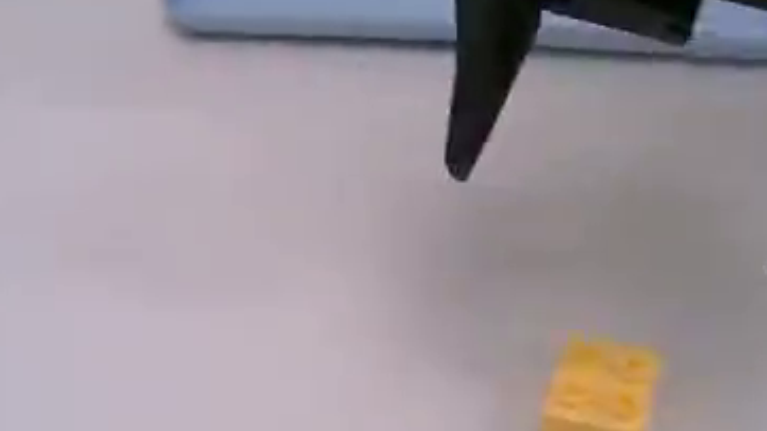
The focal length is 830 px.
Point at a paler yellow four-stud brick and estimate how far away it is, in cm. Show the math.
Position in the image: (598, 408)
Edge pixels: (550, 388), (649, 412)
Span in pixels = sqrt((649 - 550)**2 + (412 - 388)**2) = 102 px
Physical span ~ 3.2 cm
Distance = focal length * physical span / span in pixels = 830 * 3.2 / 102 = 26.0 cm
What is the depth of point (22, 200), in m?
0.371
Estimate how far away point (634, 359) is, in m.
0.273
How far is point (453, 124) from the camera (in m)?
0.235
